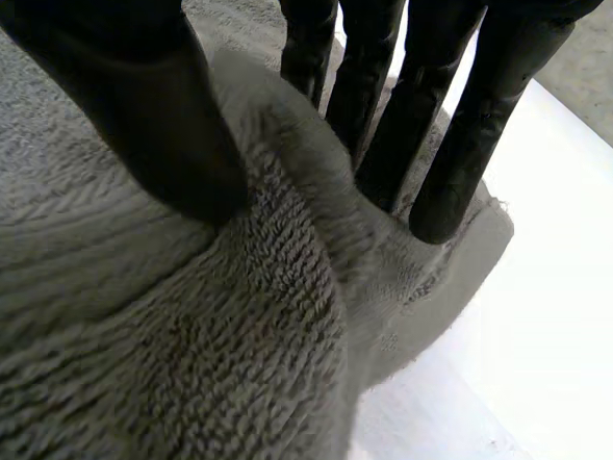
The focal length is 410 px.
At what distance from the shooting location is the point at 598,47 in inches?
20.52

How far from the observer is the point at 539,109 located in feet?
1.636

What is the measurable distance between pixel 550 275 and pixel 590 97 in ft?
1.237

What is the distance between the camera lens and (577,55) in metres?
0.539

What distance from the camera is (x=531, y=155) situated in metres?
0.411

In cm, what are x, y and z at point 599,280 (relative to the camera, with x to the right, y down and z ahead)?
(23.1, 4.0, 31.8)

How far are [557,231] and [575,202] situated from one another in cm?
6.8

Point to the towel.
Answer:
[189,358]

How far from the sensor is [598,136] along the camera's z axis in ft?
1.796

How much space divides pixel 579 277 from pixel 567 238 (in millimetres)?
40

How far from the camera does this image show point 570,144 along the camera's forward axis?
0.473m

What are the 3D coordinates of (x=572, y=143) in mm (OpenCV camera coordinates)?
(316, -103, 479)

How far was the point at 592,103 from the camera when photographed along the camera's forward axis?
21.36 inches

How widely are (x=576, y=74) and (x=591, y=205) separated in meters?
0.256

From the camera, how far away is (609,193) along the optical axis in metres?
0.428
